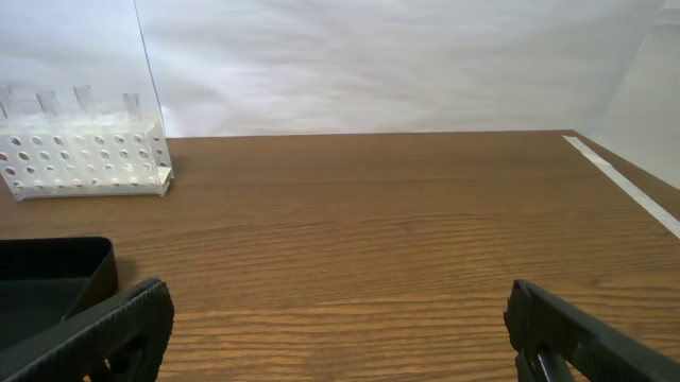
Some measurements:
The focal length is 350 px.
(1) If you want to line up with the tray at (48, 275), is it a left or a right move?
Solution: left
(2) If I wanted my jaws lined up with the rack at (86, 158), how far would I slide sideways in mm?
Solution: left: 325 millimeters
(3) Project the fingertip-to-tray at (48, 275) vector onto the approach axis: how long is it in mm?
Solution: around 138 millimeters
(4) remaining TCP advance to the rack at (86, 158) in mm?
Solution: around 282 millimeters
